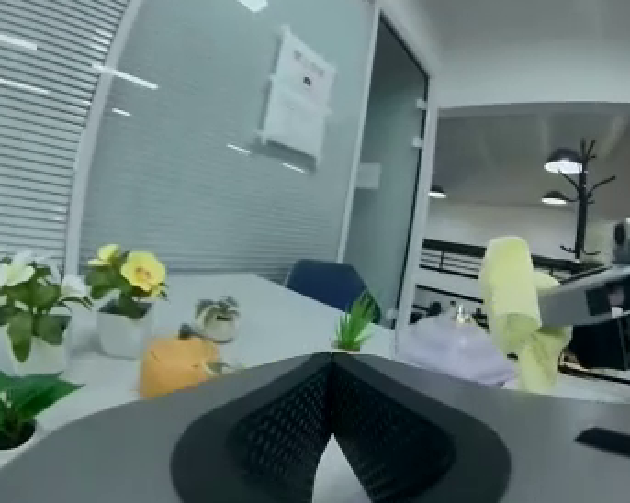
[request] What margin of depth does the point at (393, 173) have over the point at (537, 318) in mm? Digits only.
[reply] 2023
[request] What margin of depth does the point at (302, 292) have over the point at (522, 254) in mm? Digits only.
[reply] 850
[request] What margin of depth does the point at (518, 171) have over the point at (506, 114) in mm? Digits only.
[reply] 544
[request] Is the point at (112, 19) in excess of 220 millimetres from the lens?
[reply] Yes.
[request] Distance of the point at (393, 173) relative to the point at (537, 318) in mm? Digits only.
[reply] 2199
